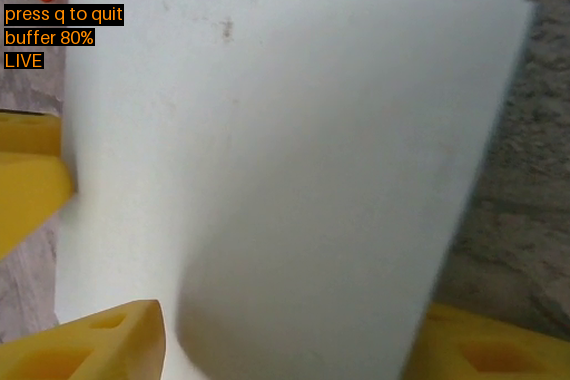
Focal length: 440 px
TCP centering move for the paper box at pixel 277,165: 0.001 m right, 0.036 m up
